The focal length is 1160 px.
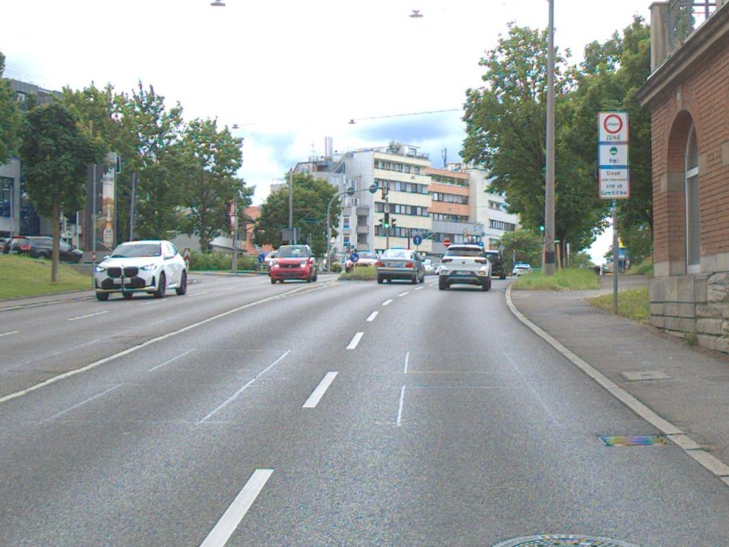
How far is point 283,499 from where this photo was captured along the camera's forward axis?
281 inches

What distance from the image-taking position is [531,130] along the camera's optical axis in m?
54.5

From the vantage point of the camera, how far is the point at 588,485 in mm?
7405

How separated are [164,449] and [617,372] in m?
6.46

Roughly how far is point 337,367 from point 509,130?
134 ft

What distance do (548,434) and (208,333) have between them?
11077 mm

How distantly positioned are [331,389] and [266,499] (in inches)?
203

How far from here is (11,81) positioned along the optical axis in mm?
74998

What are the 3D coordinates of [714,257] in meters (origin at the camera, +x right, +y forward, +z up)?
(4.83, 15.79, 0.20)

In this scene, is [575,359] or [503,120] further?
[503,120]

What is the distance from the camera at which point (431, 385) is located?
12680 mm

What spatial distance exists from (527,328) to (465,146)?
35.8 meters

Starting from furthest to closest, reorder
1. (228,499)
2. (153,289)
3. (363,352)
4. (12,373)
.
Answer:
(153,289)
(363,352)
(12,373)
(228,499)

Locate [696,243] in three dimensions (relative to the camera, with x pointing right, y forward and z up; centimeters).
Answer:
(538, 1854, 46)

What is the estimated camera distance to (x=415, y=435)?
928cm

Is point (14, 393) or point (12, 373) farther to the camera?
point (12, 373)

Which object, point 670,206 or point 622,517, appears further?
point 670,206

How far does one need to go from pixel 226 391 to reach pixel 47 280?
3392cm

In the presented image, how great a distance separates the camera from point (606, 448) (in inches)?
341

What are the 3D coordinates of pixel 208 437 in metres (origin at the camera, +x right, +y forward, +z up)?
(-1.20, 9.22, -1.21)

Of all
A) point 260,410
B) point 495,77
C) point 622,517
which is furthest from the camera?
point 495,77

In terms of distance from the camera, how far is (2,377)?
1355cm

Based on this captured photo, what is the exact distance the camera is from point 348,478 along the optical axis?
25.1 ft
